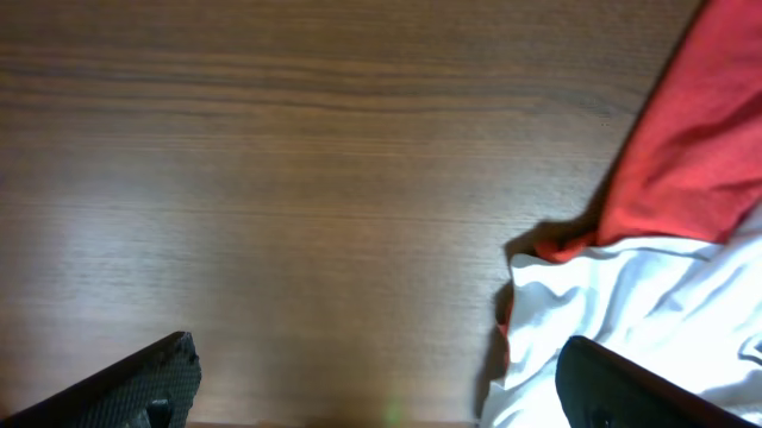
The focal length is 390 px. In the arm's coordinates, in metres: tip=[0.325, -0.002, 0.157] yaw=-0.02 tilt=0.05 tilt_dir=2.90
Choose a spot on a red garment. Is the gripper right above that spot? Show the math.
Red garment: at (686, 184)
Where the gripper would land: (393, 161)
Offset right in the image ≈ 0.174 m
Offset up in the image ≈ -0.007 m
Image right, in the arm's axes = (cos(yaw), sin(yaw)) = (cos(-0.02), sin(-0.02)) = (1.000, -0.020)
Image up, in the arm's axes = (-sin(yaw), cos(yaw)) = (0.020, 1.000)
Move = offset right × image right + offset up × image up = 0.174 × (1.000, -0.020) + (-0.007) × (0.020, 1.000) = (0.174, -0.010) m
New position = tip + move = (0.325, -0.002) + (0.174, -0.010) = (0.499, -0.012) m
Distance to move = √(0.174² + (-0.010)²) = 0.174 m
Lined up (within 0.02 m)? 0.174 ≥ 0.02, so no
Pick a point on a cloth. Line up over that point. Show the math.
Cloth: at (657, 295)
Where the gripper would land: (393, 161)
Offset right in the image ≈ 0.176 m
Offset up in the image ≈ -0.082 m
Image right, in the arm's axes = (cos(yaw), sin(yaw)) = (cos(-0.02), sin(-0.02)) = (1.000, -0.020)
Image up, in the arm's axes = (-sin(yaw), cos(yaw)) = (0.020, 1.000)
Move = offset right × image right + offset up × image up = 0.176 × (1.000, -0.020) + (-0.082) × (0.020, 1.000) = (0.174, -0.086) m
New position = tip + move = (0.325, -0.002) + (0.174, -0.086) = (0.499, -0.088) m
Distance to move = √(0.174² + (-0.086)²) = 0.194 m
Already lined up (within 0.02 m)? 0.194 ≥ 0.02, so no
